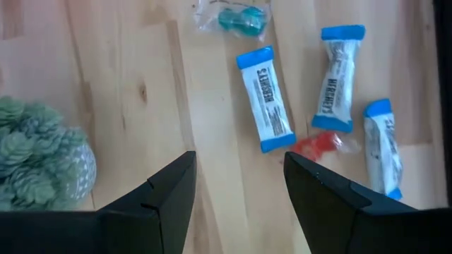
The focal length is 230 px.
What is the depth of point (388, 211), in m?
0.06
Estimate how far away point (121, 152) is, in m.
0.25
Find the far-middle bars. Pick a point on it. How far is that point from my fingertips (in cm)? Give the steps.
Where the fingertips would meet: at (247, 164), depth ≈ 10.9 cm
Far-middle bars: at (266, 99), depth ≈ 21.2 cm
Forward = object depth - fingertip depth = 21.2 - 10.9 = 10.3 cm
Right of the fingertips ≈ 2.8 cm
Down from the fingertips ≈ -4.2 cm
Distance = sqrt(forward^2 + right^2 + down^2) = sqrt(10.3^2 + 2.8^2 + (-4.2)^2) = 11.5 cm
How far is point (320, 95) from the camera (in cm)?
20.9
